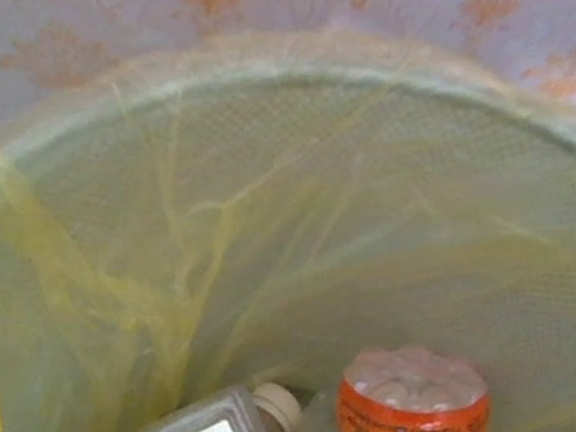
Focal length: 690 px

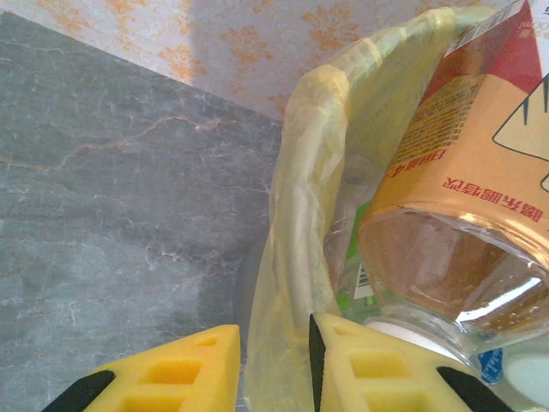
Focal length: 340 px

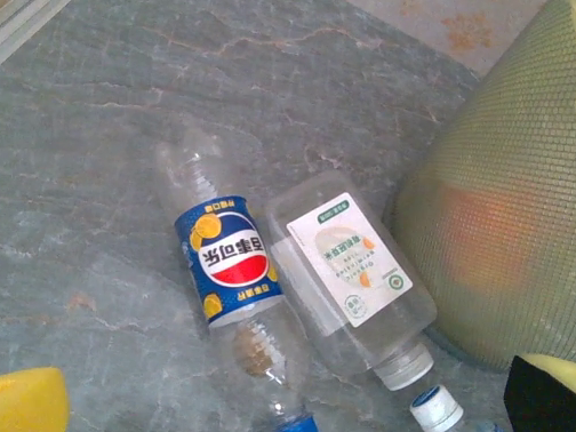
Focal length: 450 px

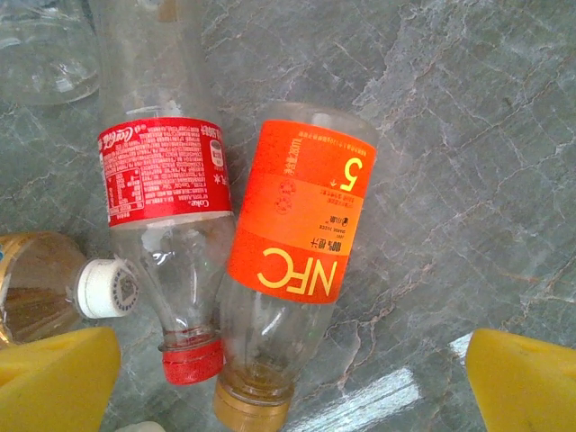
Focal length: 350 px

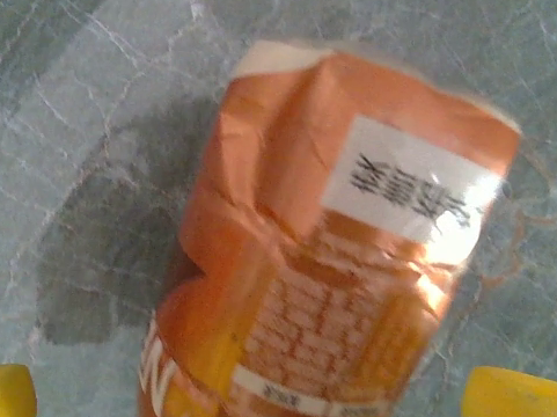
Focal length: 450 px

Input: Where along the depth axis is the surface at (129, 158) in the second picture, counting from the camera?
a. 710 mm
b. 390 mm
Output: b. 390 mm
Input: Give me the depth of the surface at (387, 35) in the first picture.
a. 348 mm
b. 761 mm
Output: a. 348 mm
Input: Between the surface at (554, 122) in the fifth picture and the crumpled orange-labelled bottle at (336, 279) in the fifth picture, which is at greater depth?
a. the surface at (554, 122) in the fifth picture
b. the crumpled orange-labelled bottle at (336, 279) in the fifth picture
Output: a. the surface at (554, 122) in the fifth picture
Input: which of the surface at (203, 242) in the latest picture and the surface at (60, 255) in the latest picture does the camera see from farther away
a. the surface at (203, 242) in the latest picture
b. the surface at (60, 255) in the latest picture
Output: b. the surface at (60, 255) in the latest picture
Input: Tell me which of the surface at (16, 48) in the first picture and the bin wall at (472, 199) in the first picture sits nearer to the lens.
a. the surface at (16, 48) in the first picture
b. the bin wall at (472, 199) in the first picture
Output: b. the bin wall at (472, 199) in the first picture
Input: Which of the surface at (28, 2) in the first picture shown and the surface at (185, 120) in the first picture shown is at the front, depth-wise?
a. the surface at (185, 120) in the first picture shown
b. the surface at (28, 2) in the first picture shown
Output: a. the surface at (185, 120) in the first picture shown
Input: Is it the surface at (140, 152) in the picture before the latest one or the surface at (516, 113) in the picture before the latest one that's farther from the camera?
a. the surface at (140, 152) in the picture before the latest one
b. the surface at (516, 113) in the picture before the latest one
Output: b. the surface at (516, 113) in the picture before the latest one
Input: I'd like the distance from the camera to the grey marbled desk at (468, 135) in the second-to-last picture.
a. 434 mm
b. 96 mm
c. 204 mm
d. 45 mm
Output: c. 204 mm
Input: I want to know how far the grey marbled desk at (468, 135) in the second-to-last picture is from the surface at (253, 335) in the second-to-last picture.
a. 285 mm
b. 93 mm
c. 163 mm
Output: c. 163 mm
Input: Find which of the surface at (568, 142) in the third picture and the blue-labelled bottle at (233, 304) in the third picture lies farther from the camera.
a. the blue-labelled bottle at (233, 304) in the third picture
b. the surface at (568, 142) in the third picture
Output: a. the blue-labelled bottle at (233, 304) in the third picture
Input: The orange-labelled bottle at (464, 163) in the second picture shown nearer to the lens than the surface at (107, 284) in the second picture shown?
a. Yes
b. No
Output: a. Yes
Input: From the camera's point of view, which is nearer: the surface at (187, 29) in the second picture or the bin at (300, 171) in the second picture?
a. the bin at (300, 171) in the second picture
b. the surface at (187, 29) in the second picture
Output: a. the bin at (300, 171) in the second picture
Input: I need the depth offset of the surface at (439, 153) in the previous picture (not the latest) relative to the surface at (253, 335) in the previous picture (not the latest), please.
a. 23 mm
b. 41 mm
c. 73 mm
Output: b. 41 mm
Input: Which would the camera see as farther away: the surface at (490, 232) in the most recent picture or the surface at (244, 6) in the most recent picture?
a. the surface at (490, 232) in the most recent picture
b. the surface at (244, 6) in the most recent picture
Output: a. the surface at (490, 232) in the most recent picture
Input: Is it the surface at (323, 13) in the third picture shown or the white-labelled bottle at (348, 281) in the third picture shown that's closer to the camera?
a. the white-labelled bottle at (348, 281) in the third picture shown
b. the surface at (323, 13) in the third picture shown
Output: a. the white-labelled bottle at (348, 281) in the third picture shown
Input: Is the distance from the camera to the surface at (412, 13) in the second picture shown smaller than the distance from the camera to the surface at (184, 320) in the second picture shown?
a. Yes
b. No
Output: a. Yes
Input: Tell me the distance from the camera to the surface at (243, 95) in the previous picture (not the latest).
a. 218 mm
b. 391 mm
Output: a. 218 mm
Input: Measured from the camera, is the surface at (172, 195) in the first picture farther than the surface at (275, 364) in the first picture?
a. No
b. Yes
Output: a. No
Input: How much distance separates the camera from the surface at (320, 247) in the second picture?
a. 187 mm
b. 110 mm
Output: b. 110 mm
